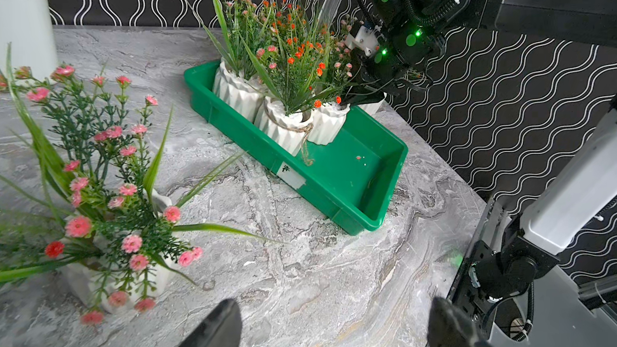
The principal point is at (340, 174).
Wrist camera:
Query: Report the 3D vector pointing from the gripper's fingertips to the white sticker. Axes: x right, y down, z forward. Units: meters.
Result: (-0.069, -0.030, 0.329)
